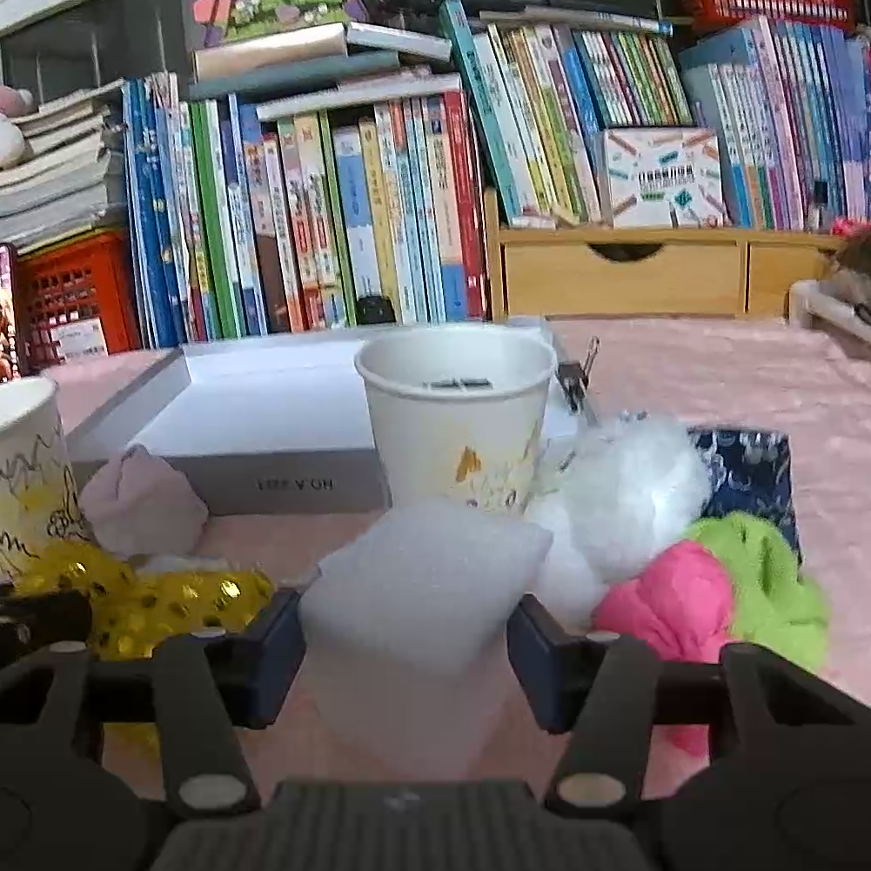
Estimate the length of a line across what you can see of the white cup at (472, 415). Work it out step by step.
Actual span ≈ 6.1 cm
Edge pixels: (369, 409), (543, 420)
Span in pixels = sqrt((543 - 369)^2 + (420 - 409)^2) = 174 px
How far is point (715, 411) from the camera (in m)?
0.374
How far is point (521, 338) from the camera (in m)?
0.255
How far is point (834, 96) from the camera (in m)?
0.491
